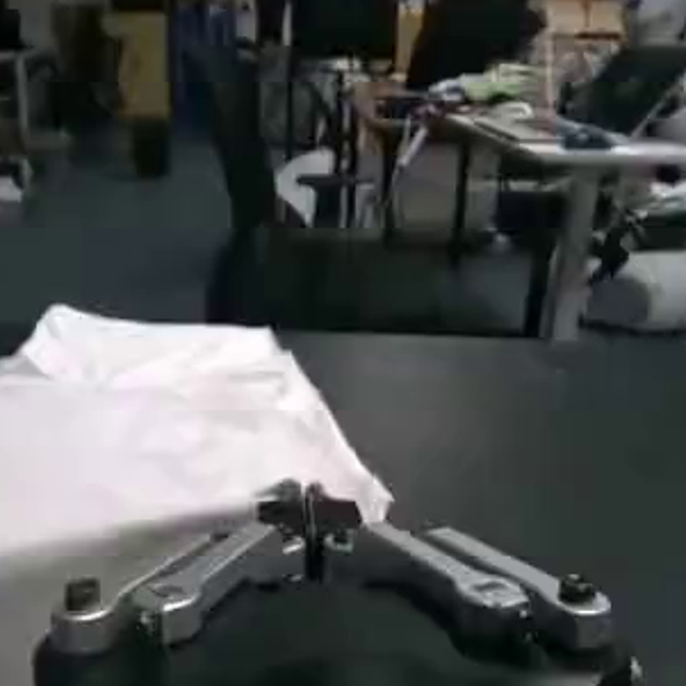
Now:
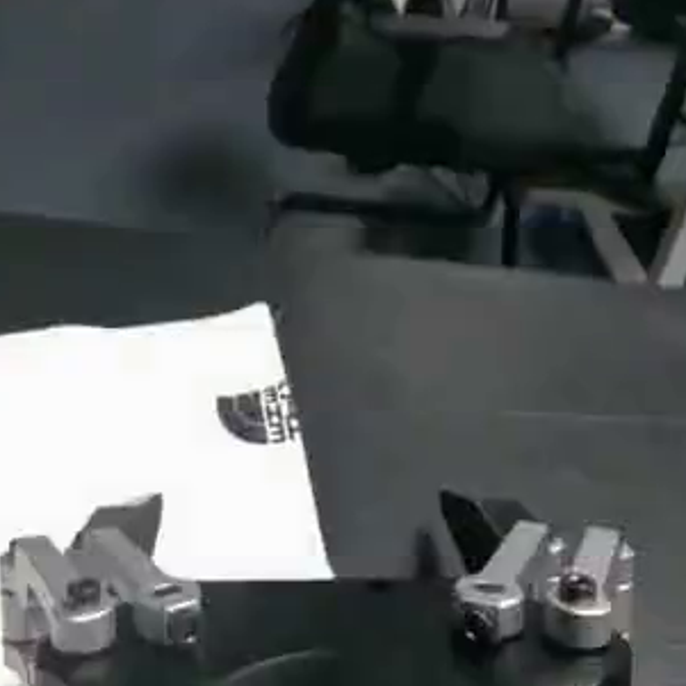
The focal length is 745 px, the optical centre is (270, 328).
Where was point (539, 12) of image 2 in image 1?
[430, 229]
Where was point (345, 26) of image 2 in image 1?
[259, 241]
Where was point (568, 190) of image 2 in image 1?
hidden
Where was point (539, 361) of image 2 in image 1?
[334, 364]
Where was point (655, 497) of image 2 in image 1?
[379, 405]
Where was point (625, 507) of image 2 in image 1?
[364, 408]
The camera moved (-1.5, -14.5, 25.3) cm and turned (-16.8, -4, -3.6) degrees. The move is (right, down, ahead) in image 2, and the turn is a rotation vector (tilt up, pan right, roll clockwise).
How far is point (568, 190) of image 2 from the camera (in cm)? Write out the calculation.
In image 1: hidden, so can't triangulate
Estimated depth ≈ 208.0 cm
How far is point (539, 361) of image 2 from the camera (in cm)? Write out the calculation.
In image 1: (334, 364)
Lens distortion: small
Without the rotation = (334, 364) rotated by (16.8, 4, 3.6) degrees = (394, 147)
Disparity in y = 147 − 361 = -214 px
Pixels from centre = 147 − 328 = -181 px
Depth = (focal length × move down − pixels from centre × move ahead) / disparity = (745 × (-14.5) − (-181) × 25.3) / (-214) = (-10802.5 − (-4579.3)) / (-214) = -6223.2 / (-214) = 29.1 cm
